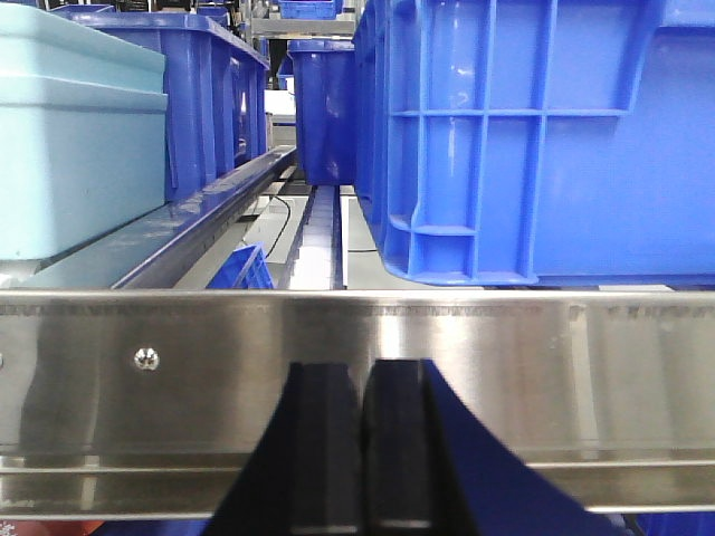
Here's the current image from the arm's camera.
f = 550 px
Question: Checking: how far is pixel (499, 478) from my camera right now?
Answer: Approx. 7.4 cm

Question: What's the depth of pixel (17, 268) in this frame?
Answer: Approx. 29.8 cm

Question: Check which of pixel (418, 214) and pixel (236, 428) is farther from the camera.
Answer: Pixel (418, 214)

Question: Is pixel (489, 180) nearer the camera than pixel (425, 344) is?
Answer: Nope

